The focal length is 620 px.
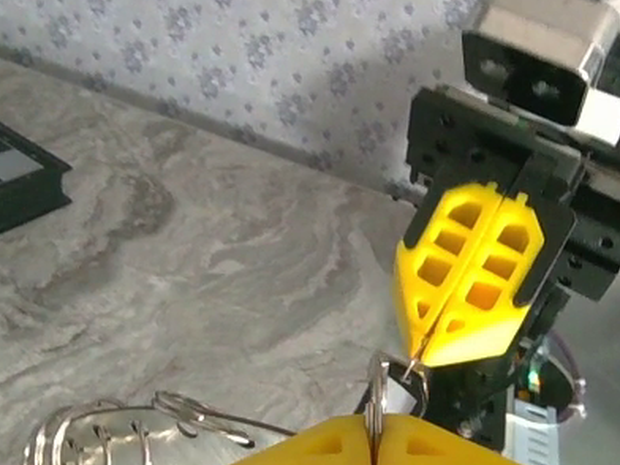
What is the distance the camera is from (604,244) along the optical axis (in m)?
0.240

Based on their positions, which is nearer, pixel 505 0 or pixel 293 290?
pixel 505 0

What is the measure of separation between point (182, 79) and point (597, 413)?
2.187ft

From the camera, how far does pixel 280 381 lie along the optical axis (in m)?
0.511

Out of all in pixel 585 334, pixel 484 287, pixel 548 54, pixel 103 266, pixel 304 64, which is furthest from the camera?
pixel 304 64

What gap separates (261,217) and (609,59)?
21.06 inches

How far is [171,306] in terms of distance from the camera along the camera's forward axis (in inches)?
21.83

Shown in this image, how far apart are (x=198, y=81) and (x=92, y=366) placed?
1.626ft

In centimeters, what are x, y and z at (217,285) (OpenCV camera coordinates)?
(-8.5, 4.9, 58.7)

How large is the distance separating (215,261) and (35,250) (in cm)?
15.9

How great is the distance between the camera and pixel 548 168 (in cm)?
21.7

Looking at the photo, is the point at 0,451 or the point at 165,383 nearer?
the point at 0,451

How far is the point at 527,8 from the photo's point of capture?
17.2 centimetres

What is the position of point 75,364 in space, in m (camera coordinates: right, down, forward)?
(-0.177, 0.100, 0.485)

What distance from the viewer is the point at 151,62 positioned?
88.0cm

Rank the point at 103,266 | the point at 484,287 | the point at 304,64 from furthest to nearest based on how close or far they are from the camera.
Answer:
1. the point at 304,64
2. the point at 103,266
3. the point at 484,287

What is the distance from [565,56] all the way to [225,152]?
641 mm

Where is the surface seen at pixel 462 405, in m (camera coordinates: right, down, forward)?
(0.127, 0.144, 0.511)

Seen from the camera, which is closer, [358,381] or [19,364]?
[19,364]

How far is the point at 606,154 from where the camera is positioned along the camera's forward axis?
0.726 feet

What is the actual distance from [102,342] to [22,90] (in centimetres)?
43.5

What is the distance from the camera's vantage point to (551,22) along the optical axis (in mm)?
169

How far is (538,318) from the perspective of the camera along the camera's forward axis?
0.471m
